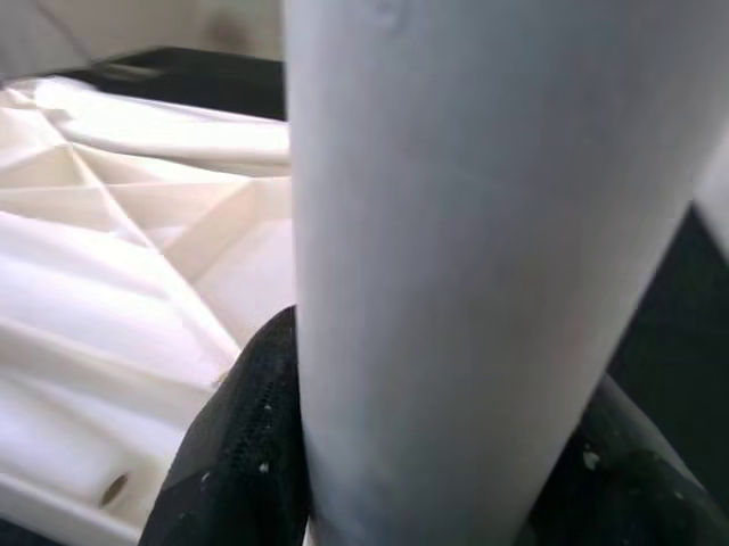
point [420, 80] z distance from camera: 44 millimetres
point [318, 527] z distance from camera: 68 millimetres
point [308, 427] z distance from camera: 62 millimetres
